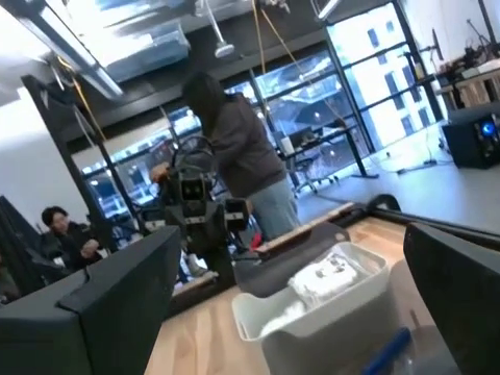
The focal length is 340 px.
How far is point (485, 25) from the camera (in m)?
3.722
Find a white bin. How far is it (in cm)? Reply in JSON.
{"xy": [326, 344], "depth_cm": 37.2}
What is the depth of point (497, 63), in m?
3.270
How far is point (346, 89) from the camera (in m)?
4.638
